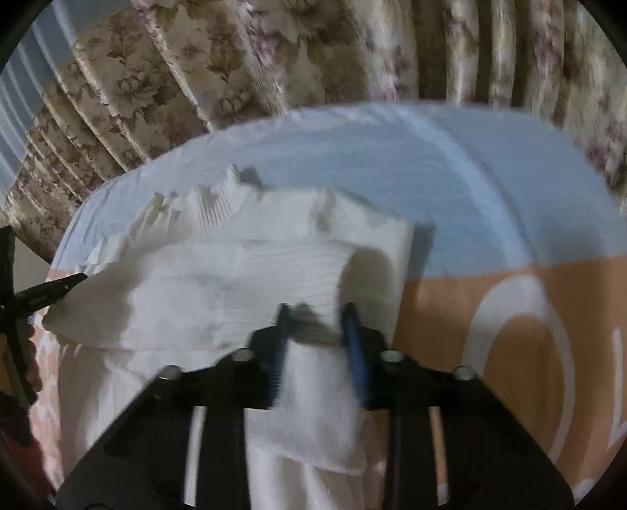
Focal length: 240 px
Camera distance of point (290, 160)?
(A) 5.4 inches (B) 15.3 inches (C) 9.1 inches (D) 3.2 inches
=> (C)
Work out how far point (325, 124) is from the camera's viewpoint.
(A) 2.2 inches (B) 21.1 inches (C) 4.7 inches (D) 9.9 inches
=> (D)
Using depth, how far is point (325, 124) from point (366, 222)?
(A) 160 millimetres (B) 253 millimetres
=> (A)
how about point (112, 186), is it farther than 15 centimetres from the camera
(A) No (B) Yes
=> (B)
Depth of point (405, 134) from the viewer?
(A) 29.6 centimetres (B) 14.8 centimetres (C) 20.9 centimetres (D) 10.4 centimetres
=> (C)
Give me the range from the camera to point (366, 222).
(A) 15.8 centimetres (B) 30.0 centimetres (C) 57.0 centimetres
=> (A)
